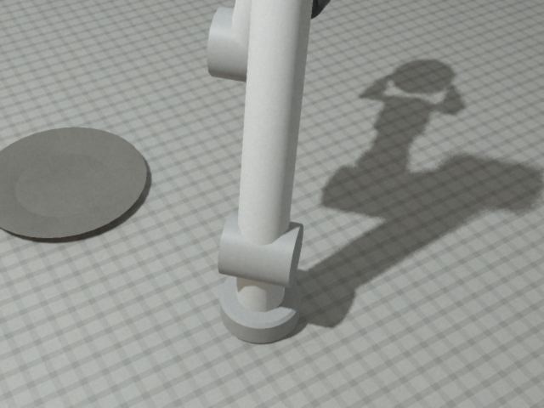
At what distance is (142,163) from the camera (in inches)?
42.73

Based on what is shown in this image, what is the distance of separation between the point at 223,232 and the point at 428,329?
10.98 inches

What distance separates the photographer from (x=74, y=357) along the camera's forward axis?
862mm

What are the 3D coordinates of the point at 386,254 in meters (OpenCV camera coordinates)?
(0.147, 0.065, 0.990)

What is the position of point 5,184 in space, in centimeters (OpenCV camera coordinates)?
(-36.6, -2.7, 105.5)

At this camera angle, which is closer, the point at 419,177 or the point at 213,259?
the point at 213,259

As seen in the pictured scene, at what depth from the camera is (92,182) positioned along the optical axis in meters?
1.069

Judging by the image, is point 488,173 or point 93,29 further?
point 93,29

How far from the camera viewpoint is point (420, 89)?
4.136 feet

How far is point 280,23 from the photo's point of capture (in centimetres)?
67.7

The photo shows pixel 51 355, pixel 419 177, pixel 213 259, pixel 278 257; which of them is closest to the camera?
pixel 278 257

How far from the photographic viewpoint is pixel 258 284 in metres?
0.839

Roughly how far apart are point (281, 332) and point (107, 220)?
0.940ft

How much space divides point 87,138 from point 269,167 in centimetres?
46.4

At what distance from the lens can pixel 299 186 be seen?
1.080 m

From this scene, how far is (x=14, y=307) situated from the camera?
91.2cm

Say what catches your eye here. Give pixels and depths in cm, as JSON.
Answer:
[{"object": "plate", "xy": [67, 182], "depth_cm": 106.8}]

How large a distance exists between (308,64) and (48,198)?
507 mm
